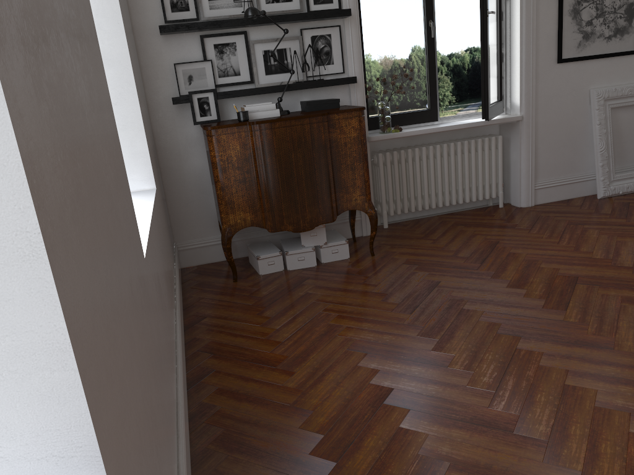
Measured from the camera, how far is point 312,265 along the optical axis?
4.45 m

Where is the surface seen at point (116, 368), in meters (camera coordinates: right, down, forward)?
(-0.41, 0.24, 1.12)

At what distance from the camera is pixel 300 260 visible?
4423 mm

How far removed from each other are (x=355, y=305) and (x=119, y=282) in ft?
7.83

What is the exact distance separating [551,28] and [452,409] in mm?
4129

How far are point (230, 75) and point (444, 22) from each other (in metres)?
4.98

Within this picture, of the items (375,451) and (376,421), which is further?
(376,421)

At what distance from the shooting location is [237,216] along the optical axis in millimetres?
4156

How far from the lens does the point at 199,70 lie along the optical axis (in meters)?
4.36

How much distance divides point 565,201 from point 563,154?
465 mm

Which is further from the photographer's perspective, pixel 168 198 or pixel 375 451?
pixel 168 198

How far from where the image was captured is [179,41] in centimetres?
432

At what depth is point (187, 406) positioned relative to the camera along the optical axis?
2.66m

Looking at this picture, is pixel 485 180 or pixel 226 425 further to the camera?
pixel 485 180

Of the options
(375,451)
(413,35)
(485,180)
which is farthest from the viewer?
(485,180)

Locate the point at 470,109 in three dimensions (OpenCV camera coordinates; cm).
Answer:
(242, -221, 867)

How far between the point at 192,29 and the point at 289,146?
3.87 ft

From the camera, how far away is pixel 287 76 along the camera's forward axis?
15.0 feet

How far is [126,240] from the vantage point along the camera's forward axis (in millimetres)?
1636

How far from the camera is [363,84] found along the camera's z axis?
4.78 meters

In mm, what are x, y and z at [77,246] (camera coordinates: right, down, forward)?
(-421, -5, 966)

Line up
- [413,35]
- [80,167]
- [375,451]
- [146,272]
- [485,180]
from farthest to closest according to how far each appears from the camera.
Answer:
1. [485,180]
2. [413,35]
3. [375,451]
4. [146,272]
5. [80,167]

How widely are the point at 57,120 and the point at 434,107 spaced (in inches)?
185
